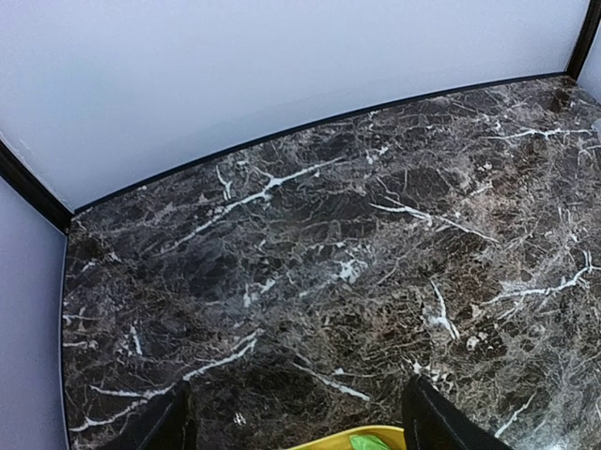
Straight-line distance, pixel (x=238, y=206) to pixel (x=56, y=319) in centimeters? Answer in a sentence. The real-world distance between pixel (x=238, y=206) and pixel (x=56, y=319) is approximately 32.4 cm.
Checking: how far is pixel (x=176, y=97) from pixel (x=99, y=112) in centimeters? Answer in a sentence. Taking depth into account, pixel (x=176, y=97) and pixel (x=99, y=112) are 11.8 cm apart.
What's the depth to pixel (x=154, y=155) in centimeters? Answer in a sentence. Along the camera's viewing axis, pixel (x=154, y=155) is 48.0 cm out.
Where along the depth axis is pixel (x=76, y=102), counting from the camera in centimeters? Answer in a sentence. Seen from the camera, pixel (x=76, y=102) lies at a depth of 36.1 cm.
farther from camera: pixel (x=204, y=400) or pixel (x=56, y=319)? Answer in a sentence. Of the two, pixel (x=204, y=400) and pixel (x=56, y=319), the farther is pixel (x=56, y=319).
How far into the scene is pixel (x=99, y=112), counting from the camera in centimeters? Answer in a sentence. Measured from the camera, pixel (x=99, y=112) is 38.9 cm away.
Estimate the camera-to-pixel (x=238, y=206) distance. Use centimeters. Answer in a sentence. In camera coordinates, pixel (x=238, y=206) has a depth of 42.5 cm.
